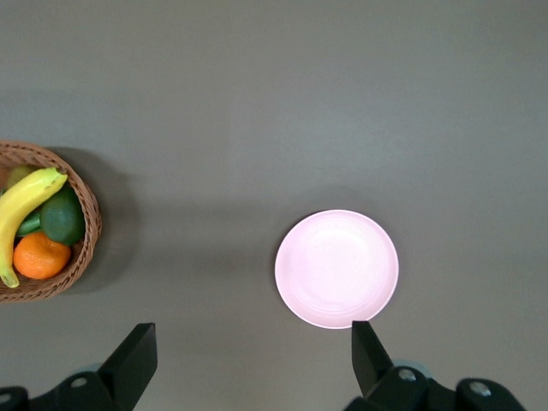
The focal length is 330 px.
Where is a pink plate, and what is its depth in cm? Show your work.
Location: (336, 269)
Opposite edges: (275, 269), (397, 269)
Span in the image = 397 - 275 = 122 px
Real span ≈ 19.7 cm
Depth = focal length * real span / span in the image = 330 * 19.7 / 122 = 53.3 cm
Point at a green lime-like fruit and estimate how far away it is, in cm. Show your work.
Location: (62, 214)
Opposite edges: (48, 199), (81, 238)
Span in the image = sqrt((81 - 48)^2 + (238 - 199)^2) = 51 px
Real span ≈ 7.2 cm
Depth = focal length * real span / span in the image = 330 * 7.2 / 51 = 46.6 cm
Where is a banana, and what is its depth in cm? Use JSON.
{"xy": [43, 183], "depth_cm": 45.6}
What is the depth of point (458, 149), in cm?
52.8
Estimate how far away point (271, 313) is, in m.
0.567
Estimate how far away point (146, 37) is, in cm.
52.2
